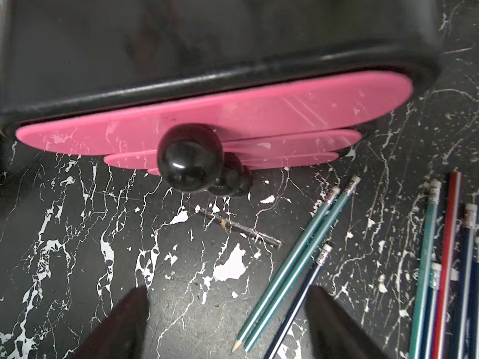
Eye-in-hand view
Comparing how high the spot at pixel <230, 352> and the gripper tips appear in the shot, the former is lower.
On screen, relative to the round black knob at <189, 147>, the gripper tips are lower.
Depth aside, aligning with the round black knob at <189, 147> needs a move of 17 mm left and 50 mm up.
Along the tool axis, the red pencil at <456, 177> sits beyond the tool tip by 120 mm.
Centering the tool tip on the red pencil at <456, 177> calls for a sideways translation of 198 mm right.
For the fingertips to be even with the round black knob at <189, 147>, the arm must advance 27 mm.
